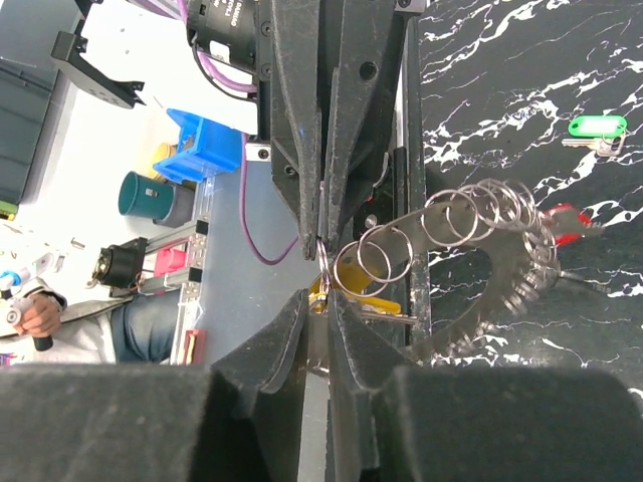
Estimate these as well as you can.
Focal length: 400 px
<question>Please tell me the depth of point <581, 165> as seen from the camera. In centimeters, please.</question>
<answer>Roughly 39 cm.</answer>
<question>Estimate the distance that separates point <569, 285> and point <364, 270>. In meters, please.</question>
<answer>Estimated: 0.29 m.</answer>
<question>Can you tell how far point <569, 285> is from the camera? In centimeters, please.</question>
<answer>Point <569, 285> sits about 37 cm away.</answer>
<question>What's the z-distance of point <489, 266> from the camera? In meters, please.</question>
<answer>Its depth is about 0.43 m.</answer>
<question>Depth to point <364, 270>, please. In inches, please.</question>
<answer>Looks like 7 in.</answer>
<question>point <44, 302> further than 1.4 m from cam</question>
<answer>No.</answer>
